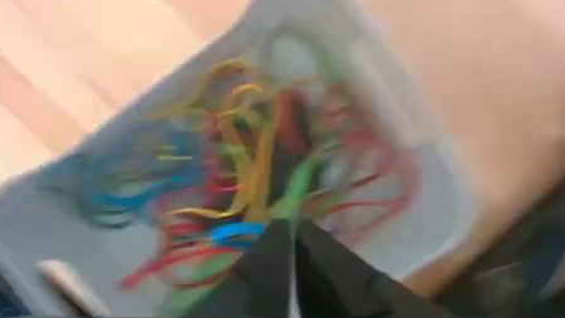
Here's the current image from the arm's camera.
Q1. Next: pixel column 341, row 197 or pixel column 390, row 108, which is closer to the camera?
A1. Pixel column 390, row 108.

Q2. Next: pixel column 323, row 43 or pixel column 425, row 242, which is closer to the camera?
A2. Pixel column 425, row 242.

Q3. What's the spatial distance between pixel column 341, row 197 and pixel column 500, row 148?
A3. 101 mm.

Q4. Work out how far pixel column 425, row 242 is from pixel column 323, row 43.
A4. 123 mm.

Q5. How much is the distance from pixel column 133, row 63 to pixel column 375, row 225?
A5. 176 mm.

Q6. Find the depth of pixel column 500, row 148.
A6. 259 mm.

